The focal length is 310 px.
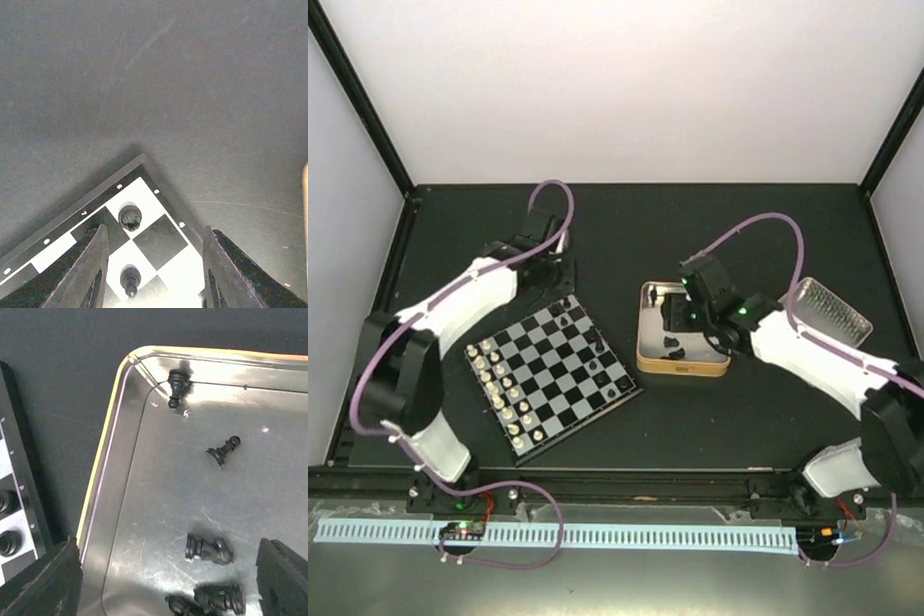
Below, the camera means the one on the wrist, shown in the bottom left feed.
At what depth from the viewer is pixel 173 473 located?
22.4 centimetres

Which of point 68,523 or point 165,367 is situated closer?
point 165,367

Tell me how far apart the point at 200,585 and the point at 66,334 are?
0.237 meters

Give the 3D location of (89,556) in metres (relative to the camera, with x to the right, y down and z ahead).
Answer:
(-0.040, 0.059, 0.195)

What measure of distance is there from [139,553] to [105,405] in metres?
0.118

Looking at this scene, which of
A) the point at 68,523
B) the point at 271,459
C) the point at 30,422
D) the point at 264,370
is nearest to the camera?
the point at 264,370

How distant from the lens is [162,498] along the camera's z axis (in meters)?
0.224

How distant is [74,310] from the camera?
28.1cm

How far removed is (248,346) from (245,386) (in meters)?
0.035

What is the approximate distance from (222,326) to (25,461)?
0.619 ft

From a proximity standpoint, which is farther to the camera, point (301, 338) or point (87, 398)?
point (87, 398)

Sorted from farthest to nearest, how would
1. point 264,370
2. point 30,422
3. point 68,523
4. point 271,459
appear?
point 30,422 > point 68,523 > point 271,459 > point 264,370

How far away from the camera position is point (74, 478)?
9.92 inches

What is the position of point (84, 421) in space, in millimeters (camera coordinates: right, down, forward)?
(-57, -34, 258)

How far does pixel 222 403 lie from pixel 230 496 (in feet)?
0.217

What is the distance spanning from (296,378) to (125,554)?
0.163 m

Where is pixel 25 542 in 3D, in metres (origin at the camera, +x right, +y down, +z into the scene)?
(-0.097, 0.061, 0.238)

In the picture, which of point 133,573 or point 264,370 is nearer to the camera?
point 264,370

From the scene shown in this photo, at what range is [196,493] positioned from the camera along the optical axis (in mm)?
217

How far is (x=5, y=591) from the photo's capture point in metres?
0.064

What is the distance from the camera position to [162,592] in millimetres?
214

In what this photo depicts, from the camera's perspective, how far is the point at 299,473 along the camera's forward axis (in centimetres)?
19.9

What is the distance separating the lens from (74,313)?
0.919ft
